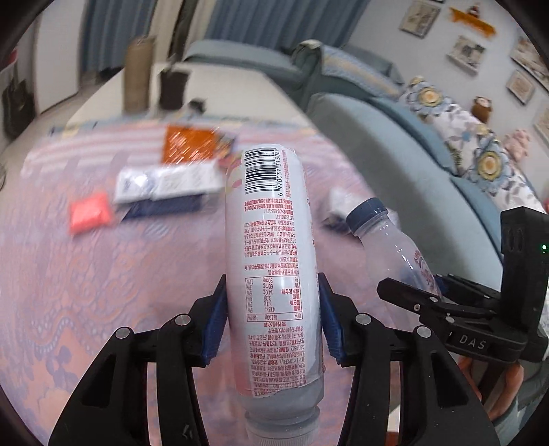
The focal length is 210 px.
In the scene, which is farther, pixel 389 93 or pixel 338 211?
pixel 389 93

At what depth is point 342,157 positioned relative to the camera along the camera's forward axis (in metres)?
0.46

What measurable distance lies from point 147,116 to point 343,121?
80.0cm

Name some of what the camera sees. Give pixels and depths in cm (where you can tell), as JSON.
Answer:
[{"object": "white-and-blue box", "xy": [168, 182], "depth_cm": 21.9}, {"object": "tall bottle", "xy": [271, 213], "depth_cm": 10.0}, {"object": "blue sofa", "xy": [395, 144], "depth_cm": 69.4}, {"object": "pink lace tablecloth", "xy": [86, 274]}, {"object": "red packet", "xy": [89, 213]}, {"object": "orange packet", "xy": [192, 144], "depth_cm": 28.9}]

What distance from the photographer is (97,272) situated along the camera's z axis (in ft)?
0.53

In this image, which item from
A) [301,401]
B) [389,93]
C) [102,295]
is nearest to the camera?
[301,401]

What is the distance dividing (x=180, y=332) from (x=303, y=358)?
54mm

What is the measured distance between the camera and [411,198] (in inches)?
23.33

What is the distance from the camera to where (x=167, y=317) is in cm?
16.7

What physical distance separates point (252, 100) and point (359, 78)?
0.82 metres

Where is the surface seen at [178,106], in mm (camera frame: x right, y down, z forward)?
(-224, -282, 399)

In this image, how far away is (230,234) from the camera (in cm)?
10.3

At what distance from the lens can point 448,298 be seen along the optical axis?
144mm

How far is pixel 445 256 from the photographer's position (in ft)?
1.60

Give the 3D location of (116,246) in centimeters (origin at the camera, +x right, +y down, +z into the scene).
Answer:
(-17.4, 2.1, 18.6)

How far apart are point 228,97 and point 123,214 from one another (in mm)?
469

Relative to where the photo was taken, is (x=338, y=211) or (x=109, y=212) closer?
(x=109, y=212)

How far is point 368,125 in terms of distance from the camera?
0.75 meters
